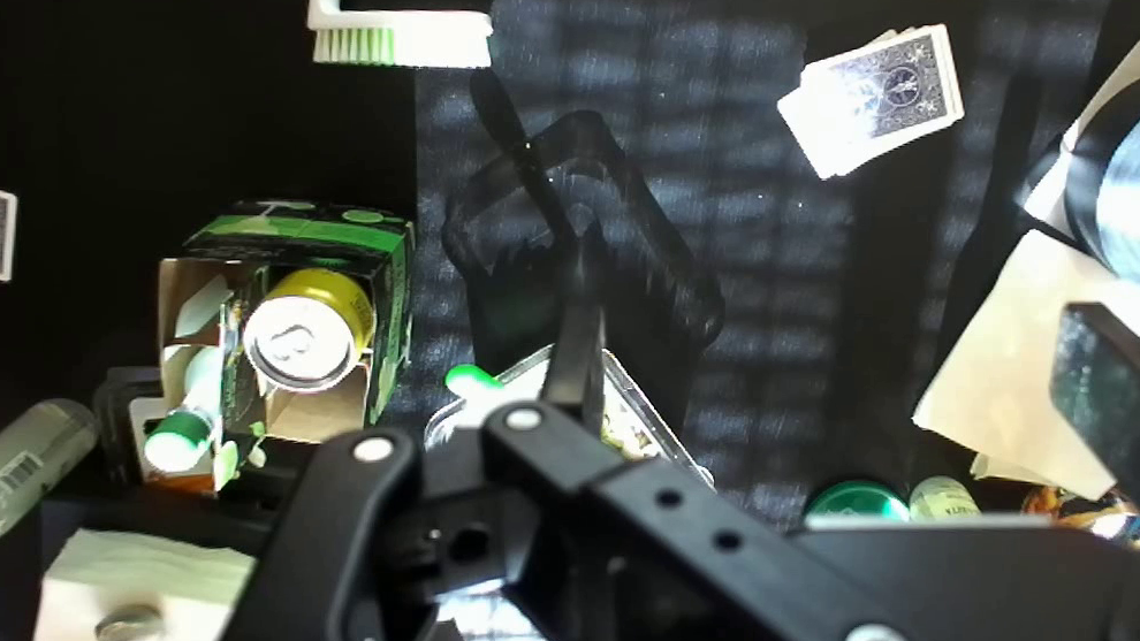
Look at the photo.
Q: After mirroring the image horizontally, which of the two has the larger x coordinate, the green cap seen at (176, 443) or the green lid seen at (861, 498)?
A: the green cap
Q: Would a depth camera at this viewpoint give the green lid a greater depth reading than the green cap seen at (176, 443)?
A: yes
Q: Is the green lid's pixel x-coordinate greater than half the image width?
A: yes
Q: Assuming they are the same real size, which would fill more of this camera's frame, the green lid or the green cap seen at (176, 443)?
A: the green cap
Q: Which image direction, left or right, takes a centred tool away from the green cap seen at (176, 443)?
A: right
